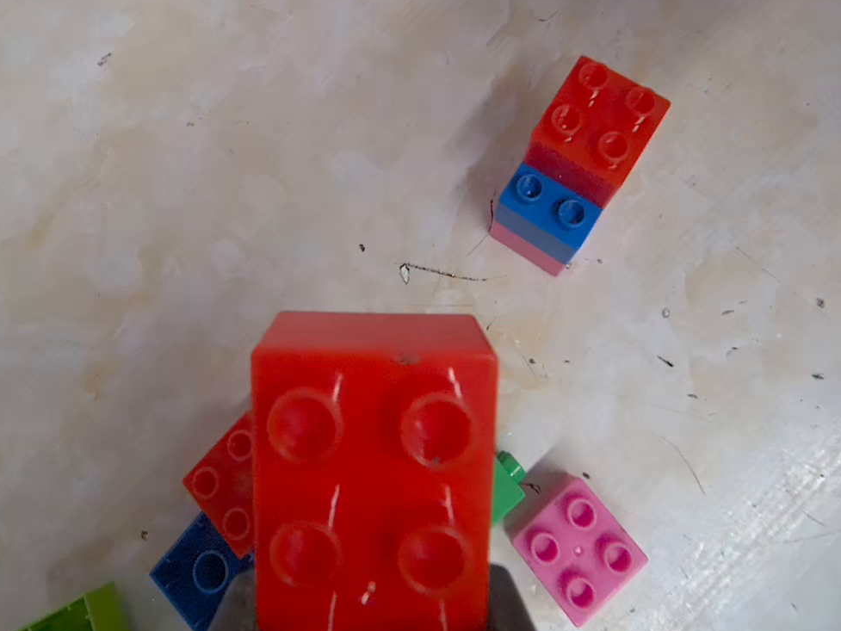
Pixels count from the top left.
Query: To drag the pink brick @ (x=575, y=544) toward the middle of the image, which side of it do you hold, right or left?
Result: Left
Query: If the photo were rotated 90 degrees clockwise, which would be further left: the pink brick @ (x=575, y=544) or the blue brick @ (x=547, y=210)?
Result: The pink brick
